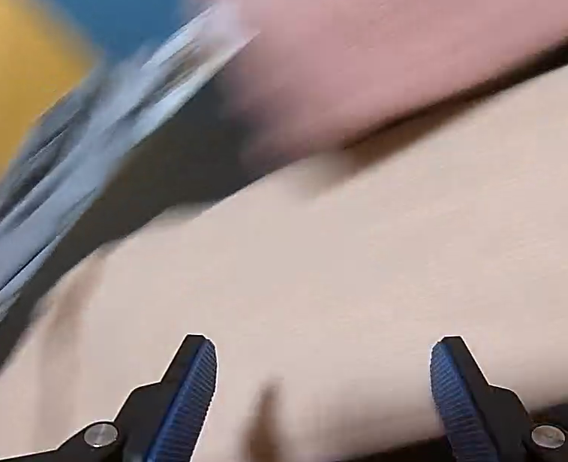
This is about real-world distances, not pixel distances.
How far is pixel x=364, y=85 away from pixel x=383, y=459?
Answer: approximately 13.9 centimetres
Find the difference in distance from the camera, pixel x=214, y=444 versus pixel x=529, y=180.
Answer: approximately 3.0 centimetres
What is the depth value of pixel x=364, y=85?
Answer: approximately 17.7 centimetres
I'd like the distance from the camera to pixel x=72, y=206.
Answer: approximately 70.3 centimetres
Along the viewing direction, how far away is pixel x=383, y=459?
Answer: approximately 13.3 centimetres
Pixel x=214, y=444 and pixel x=72, y=206: distance?
Answer: approximately 62.5 centimetres
farther from camera: pixel x=106, y=387 or pixel x=460, y=215?
Answer: pixel x=106, y=387
In three-dimensional space, how far apart are pixel x=529, y=180 and pixel x=106, y=387?
Answer: approximately 24.8 centimetres
